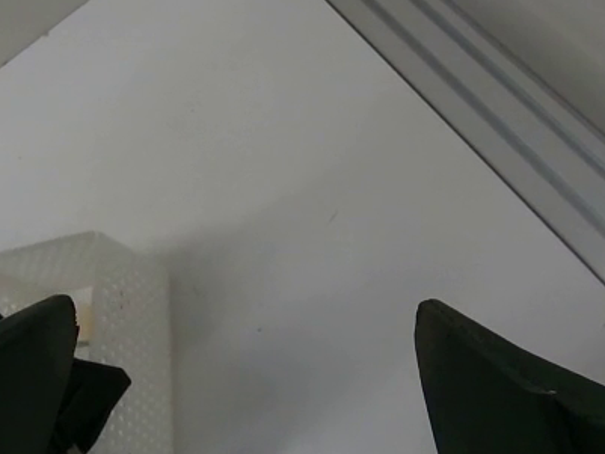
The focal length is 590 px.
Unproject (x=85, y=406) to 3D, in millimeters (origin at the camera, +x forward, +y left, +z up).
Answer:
(323, 122, -101)

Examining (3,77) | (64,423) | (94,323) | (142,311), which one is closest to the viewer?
(64,423)

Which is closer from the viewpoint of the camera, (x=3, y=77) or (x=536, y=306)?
(x=536, y=306)

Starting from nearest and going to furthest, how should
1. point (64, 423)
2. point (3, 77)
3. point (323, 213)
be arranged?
1. point (64, 423)
2. point (323, 213)
3. point (3, 77)

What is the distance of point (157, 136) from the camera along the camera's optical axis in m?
0.53

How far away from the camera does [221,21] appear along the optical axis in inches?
22.05

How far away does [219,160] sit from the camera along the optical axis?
0.50 meters

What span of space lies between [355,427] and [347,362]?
0.142ft

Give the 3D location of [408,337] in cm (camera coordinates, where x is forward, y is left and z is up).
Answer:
(40.9, -7.2, -7.5)

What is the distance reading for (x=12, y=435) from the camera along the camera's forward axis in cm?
11.0

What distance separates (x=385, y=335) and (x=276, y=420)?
0.314 ft

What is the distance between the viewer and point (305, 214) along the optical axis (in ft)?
1.52

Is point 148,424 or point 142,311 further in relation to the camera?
point 142,311

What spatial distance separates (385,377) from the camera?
1.321ft

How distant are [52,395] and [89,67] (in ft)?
1.71

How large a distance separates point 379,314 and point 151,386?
16.9 centimetres

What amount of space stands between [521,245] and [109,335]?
0.28 meters

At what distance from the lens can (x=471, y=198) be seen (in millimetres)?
433

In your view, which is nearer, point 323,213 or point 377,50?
point 323,213

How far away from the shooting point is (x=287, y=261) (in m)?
0.45

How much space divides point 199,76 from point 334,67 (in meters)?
0.13

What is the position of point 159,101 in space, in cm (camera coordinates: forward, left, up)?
(54.4, 13.3, 11.6)

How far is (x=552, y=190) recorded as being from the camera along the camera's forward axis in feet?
1.40
